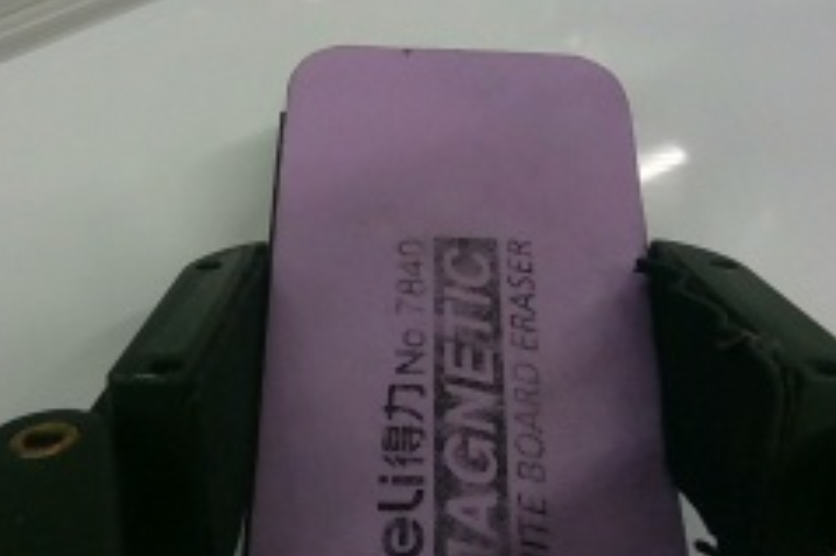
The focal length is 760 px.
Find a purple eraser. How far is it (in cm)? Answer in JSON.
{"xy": [470, 554], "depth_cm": 7.6}
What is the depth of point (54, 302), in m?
0.129
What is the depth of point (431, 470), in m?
0.079
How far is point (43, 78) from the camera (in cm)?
14.7
